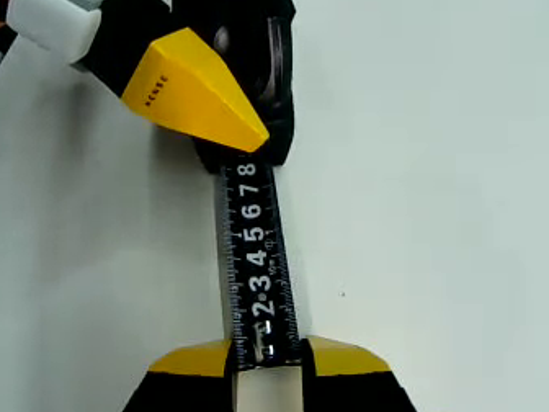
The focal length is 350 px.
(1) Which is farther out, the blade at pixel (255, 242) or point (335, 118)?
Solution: point (335, 118)
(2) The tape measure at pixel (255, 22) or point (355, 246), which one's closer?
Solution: the tape measure at pixel (255, 22)
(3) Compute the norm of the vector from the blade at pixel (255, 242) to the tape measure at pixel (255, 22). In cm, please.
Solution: 8.0cm
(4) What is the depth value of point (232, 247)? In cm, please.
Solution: 12.7cm
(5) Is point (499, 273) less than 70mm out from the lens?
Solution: nope
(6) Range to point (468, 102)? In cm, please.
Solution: 18.5cm
